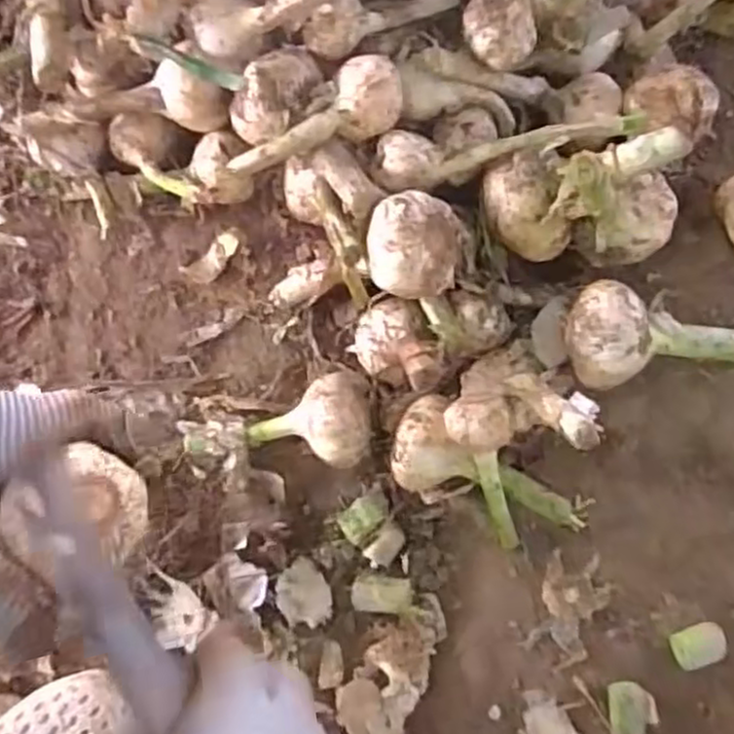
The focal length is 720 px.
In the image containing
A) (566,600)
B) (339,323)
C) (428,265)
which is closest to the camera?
(428,265)

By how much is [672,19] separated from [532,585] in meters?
0.355

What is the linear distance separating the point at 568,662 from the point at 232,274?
0.299 metres

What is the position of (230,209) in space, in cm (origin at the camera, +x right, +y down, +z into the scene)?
(-8.8, -10.2, 46.1)

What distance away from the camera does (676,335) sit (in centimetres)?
40.1

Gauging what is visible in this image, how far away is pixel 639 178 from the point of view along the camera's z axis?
39.4 cm

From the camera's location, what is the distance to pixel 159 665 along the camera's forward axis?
0.881 feet

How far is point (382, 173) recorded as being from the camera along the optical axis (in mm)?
395

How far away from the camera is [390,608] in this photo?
0.410 metres

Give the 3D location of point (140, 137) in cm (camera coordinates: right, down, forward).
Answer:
(-14.0, -14.2, 44.2)

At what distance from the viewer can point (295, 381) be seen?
0.444 meters

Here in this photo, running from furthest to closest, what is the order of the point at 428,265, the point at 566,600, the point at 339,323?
the point at 339,323 → the point at 566,600 → the point at 428,265

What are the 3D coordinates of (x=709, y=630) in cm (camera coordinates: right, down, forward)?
(18.6, 14.3, 39.4)

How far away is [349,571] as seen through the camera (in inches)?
16.82

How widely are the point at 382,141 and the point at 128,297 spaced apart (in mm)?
191

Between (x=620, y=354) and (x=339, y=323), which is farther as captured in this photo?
(x=339, y=323)

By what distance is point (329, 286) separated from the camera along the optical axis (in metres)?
0.424

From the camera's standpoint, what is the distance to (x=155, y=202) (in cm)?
46.6

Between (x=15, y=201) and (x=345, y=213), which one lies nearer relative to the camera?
(x=345, y=213)

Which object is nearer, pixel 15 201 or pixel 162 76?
pixel 162 76

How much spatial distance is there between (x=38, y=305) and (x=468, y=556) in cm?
30.8

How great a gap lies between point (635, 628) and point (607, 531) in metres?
0.054

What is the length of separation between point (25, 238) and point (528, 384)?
33.3cm
